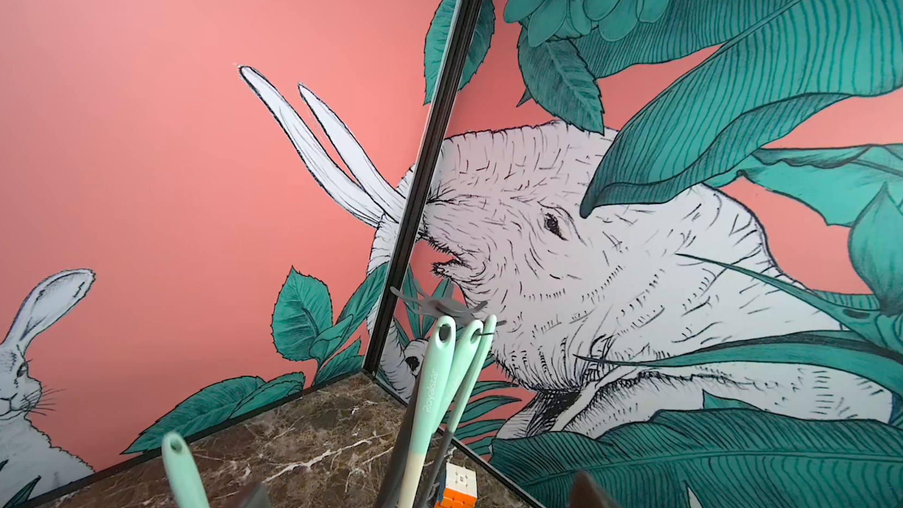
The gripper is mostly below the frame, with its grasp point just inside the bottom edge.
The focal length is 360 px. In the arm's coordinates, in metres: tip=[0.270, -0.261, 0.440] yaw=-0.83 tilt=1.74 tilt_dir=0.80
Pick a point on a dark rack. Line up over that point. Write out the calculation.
Dark rack: pixel (439, 305)
Spot straight below the gripper: below the image
Error right in the image ≈ 0.024 m
Error up in the image ≈ 0.210 m
Image right, in the arm's axes = (cos(yaw), sin(yaw)) = (cos(-0.83), sin(-0.83)) = (0.675, -0.738)
Image up, in the arm's axes = (-sin(yaw), cos(yaw)) = (0.738, 0.675)
Move = error right × image right + error up × image up = 0.024 × (0.675, -0.738) + 0.210 × (0.738, 0.675) = (0.171, 0.124) m
Goal = tip + move = (0.270, -0.261) + (0.171, 0.124) = (0.441, -0.137) m
Distance to move = √(0.171² + 0.124²) = 0.211 m
Lined up before moving (within 0.02 m)? 0.211 ≥ 0.02, so no
